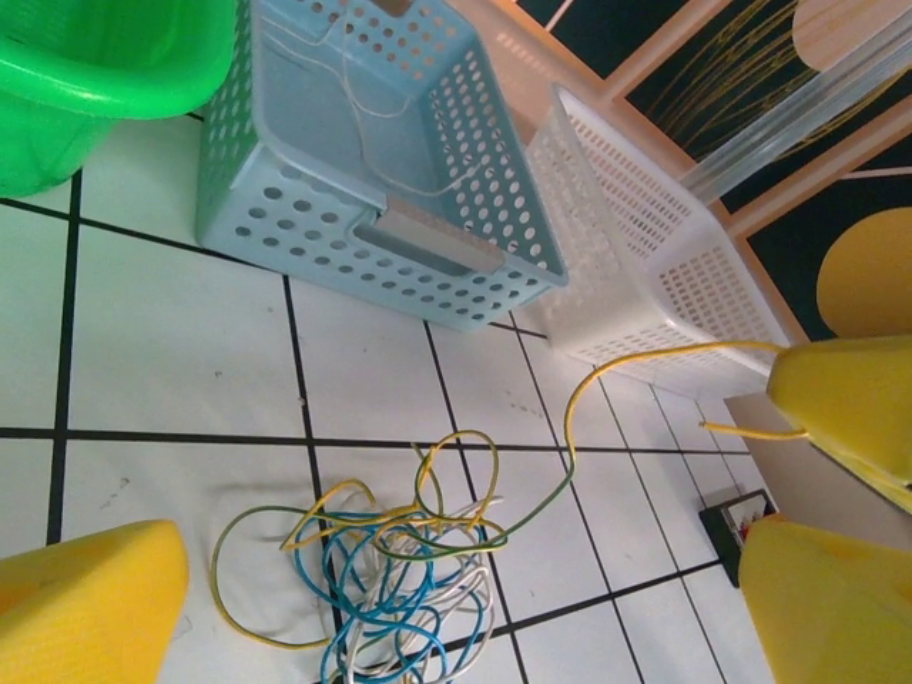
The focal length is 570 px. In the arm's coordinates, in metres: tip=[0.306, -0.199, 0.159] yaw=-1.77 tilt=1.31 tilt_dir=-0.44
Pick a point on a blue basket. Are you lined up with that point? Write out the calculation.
Blue basket: at (344, 207)
Where the gripper would land if it went straight down: below the image
Offset right in the image ≈ -0.003 m
Offset up in the image ≈ 0.187 m
Image right, in the arm's axes = (cos(yaw), sin(yaw)) = (cos(-1.77), sin(-1.77)) = (-0.198, -0.980)
Image up, in the arm's axes = (-sin(yaw), cos(yaw)) = (0.980, -0.198)
Move = offset right × image right + offset up × image up = -0.003 × (-0.198, -0.980) + 0.187 × (0.980, -0.198) = (0.184, -0.034) m
New position = tip + move = (0.306, -0.199) + (0.184, -0.034) = (0.490, -0.233) m
Distance to move = √(0.184² + (-0.034)²) = 0.187 m
Lined up (within 0.02 m)? 0.187 ≥ 0.02, so no
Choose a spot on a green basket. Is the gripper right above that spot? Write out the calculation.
Green basket: at (83, 64)
Where the gripper would land if it went straight down: below the image
Offset right in the image ≈ -0.100 m
Offset up in the image ≈ 0.129 m
Image right, in the arm's axes = (cos(yaw), sin(yaw)) = (cos(-1.77), sin(-1.77)) = (-0.198, -0.980)
Image up, in the arm's axes = (-sin(yaw), cos(yaw)) = (0.980, -0.198)
Move = offset right × image right + offset up × image up = -0.100 × (-0.198, -0.980) + 0.129 × (0.980, -0.198) = (0.146, 0.072) m
New position = tip + move = (0.306, -0.199) + (0.146, 0.072) = (0.452, -0.127) m
Distance to move = √(0.146² + 0.072²) = 0.163 m
Lined up (within 0.02 m)? 0.163 ≥ 0.02, so no
